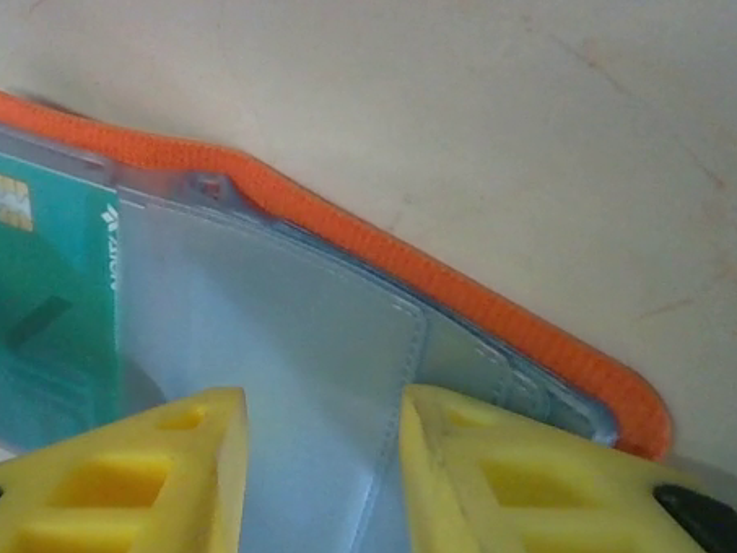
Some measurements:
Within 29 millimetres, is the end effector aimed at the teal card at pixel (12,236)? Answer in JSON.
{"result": false}
